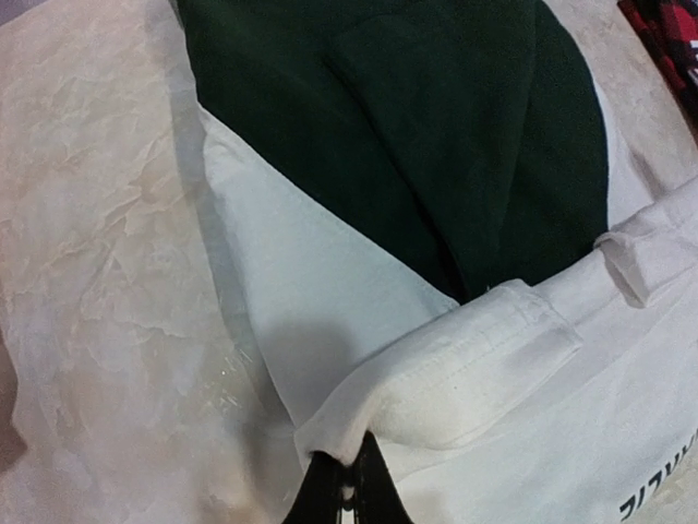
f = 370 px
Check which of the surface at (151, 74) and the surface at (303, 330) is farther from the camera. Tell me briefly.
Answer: I think the surface at (151, 74).
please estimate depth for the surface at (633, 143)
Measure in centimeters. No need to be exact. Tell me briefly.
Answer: It's 21 centimeters away.
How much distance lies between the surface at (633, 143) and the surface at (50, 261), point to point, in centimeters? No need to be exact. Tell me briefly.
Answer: My estimate is 38 centimeters.
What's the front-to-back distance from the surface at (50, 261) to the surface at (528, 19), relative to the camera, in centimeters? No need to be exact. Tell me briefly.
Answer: 4 centimeters, approximately.
